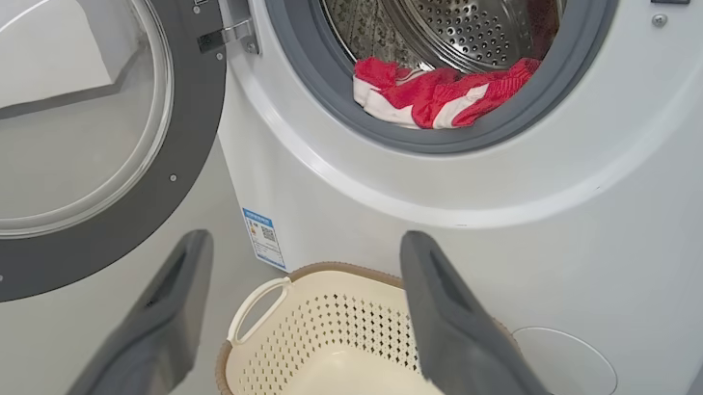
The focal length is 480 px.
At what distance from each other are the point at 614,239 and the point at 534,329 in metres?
0.142

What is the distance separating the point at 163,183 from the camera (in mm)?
478

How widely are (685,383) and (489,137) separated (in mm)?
261

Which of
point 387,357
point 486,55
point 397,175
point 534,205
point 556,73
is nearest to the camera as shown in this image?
point 556,73

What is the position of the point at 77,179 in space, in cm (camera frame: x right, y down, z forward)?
(-25.1, -1.5, 40.4)

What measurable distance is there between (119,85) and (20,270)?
188 millimetres

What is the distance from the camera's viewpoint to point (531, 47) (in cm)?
67.7

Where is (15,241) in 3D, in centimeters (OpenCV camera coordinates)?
(-29.0, 3.9, 37.5)

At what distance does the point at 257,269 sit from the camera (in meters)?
0.760

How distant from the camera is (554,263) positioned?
1.422 feet

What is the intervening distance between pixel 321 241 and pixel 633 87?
0.391 m

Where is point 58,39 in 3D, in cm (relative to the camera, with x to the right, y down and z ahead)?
(-24.5, -13.2, 35.8)

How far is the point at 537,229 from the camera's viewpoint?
42.3cm

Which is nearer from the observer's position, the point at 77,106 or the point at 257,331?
the point at 77,106

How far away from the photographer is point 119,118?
42.2cm

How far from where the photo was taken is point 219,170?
1.017m

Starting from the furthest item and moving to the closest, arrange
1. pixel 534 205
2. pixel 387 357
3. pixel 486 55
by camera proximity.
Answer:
1. pixel 486 55
2. pixel 387 357
3. pixel 534 205

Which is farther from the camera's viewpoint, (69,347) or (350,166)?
(69,347)

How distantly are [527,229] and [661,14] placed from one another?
0.630 ft

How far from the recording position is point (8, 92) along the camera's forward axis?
13.48 inches

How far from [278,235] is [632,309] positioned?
42.8cm

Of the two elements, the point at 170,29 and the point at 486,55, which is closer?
the point at 170,29

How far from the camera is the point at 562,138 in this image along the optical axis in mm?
384
